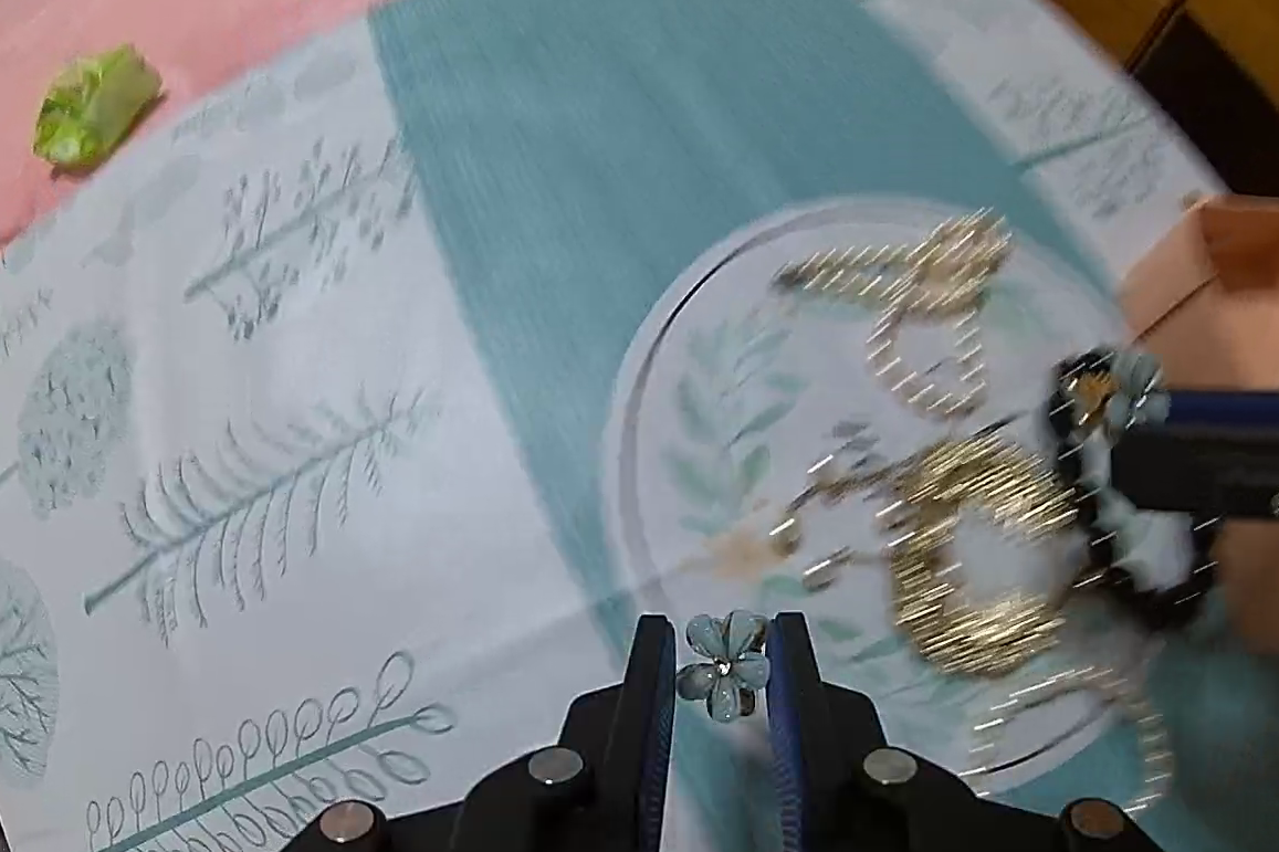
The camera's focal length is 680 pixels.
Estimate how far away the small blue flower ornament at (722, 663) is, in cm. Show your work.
Physical size ≈ 2.3 cm
Endpoints: (722, 617), (722, 723)
Size in pixels = 723 - 617 = 106 px
Depth = focal length × physical size / size in pixels = 680 × 2.3 / 106 = 14.8 cm
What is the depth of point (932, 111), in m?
0.26
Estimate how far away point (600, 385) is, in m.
0.20
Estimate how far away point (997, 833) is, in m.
0.07
